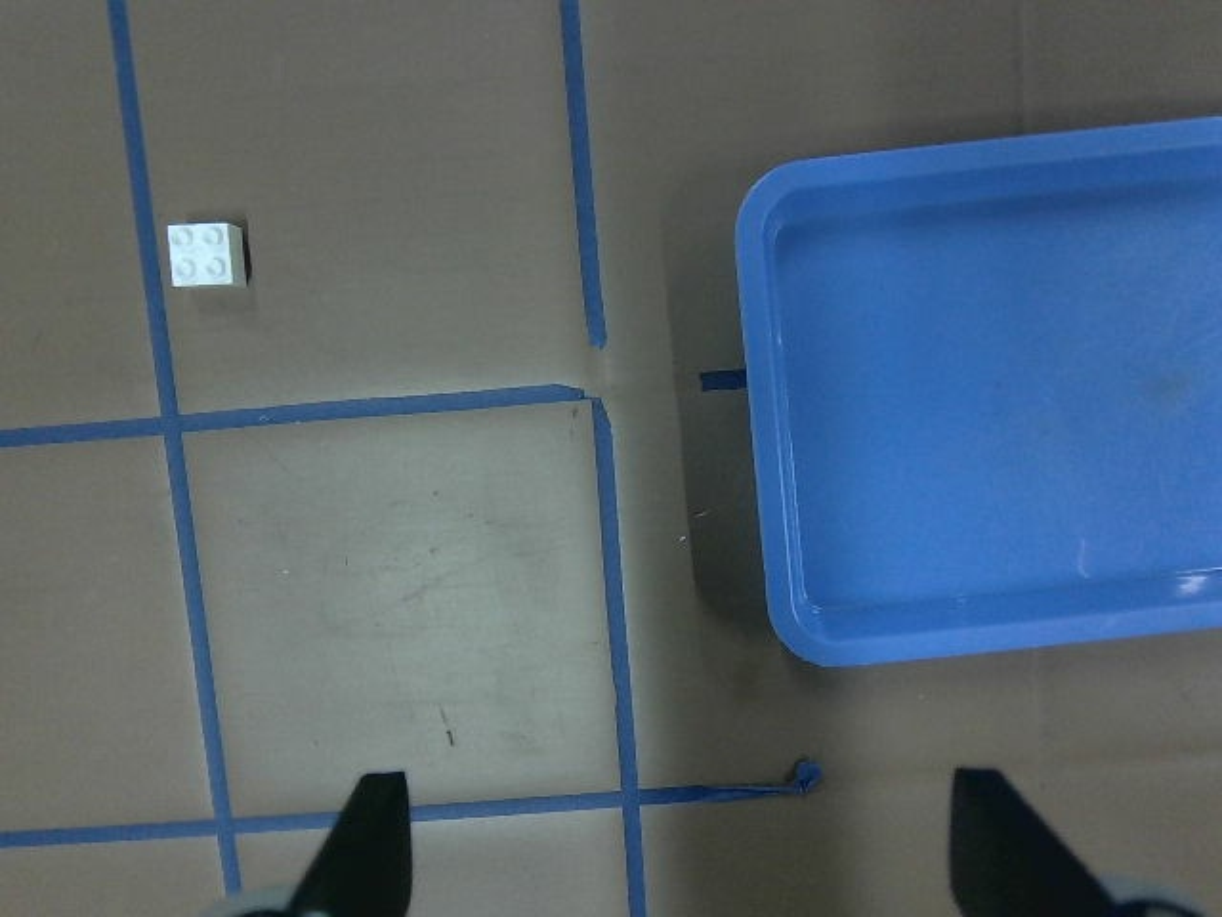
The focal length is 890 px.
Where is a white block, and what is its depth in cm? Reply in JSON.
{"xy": [205, 256], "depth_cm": 47.6}
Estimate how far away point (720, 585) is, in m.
0.511
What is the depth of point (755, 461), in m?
0.469
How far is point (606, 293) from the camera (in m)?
0.493
